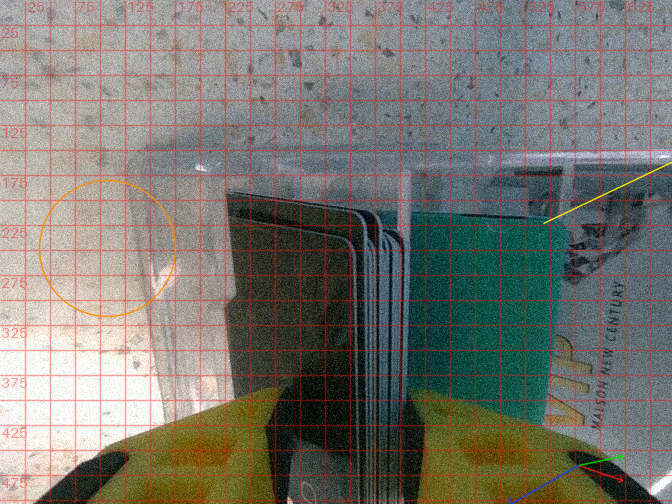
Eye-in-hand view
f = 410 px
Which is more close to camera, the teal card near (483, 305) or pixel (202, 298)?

the teal card near (483, 305)

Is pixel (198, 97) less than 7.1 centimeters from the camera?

nope

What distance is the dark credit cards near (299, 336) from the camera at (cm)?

around 8.5 centimeters

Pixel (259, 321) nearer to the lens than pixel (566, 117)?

yep

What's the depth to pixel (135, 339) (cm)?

around 11.4 centimeters

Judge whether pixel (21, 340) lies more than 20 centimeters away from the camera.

nope

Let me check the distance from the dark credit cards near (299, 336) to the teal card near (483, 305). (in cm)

around 4.1 centimeters

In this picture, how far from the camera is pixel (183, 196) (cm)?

around 11.0 centimeters

